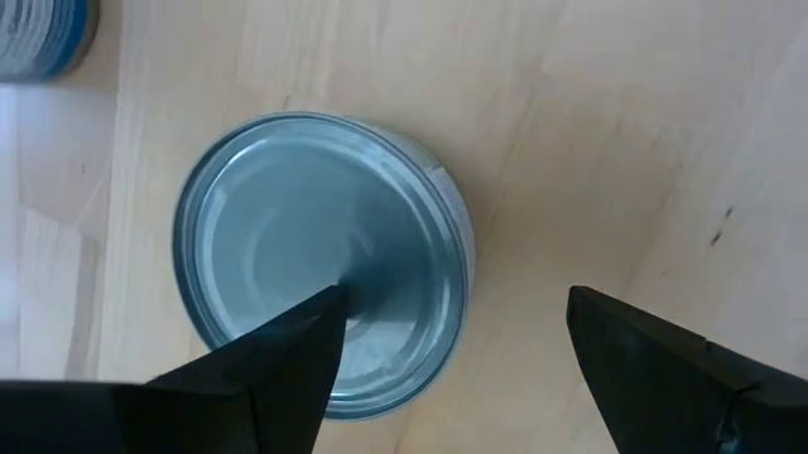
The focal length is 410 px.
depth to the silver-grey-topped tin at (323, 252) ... 10.1 cm
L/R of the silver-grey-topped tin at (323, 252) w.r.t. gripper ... left
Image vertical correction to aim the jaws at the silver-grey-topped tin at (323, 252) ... up
